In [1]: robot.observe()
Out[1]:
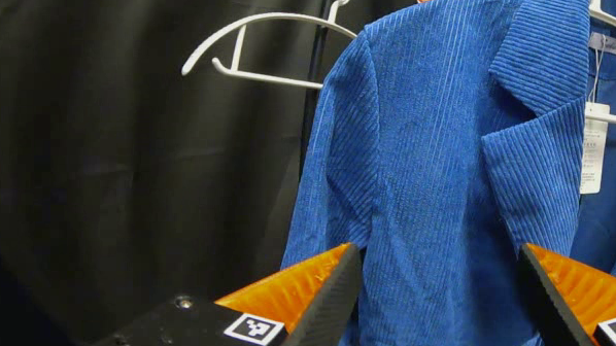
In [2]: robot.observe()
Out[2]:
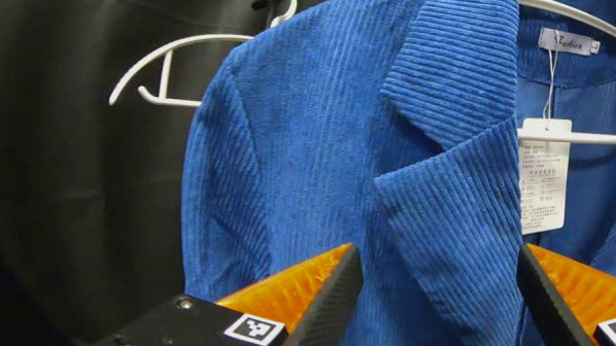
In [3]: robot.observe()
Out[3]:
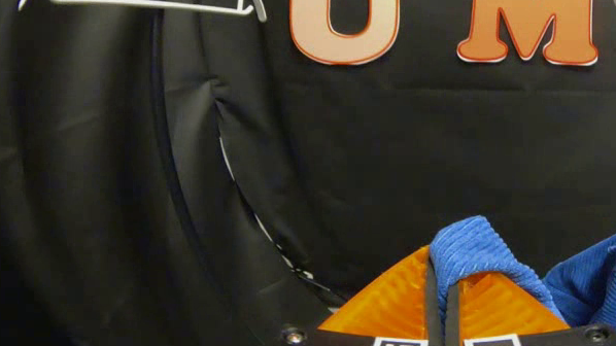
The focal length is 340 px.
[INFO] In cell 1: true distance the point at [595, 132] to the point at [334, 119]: 8.3 inches
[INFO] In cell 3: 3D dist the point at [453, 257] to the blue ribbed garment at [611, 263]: 5.1 inches
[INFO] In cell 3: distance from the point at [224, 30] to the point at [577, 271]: 35.6 inches
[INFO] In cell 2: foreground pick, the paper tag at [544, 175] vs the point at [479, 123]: the point at [479, 123]
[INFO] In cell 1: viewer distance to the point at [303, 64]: 35.3 inches
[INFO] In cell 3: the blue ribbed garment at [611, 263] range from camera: 5.4 inches
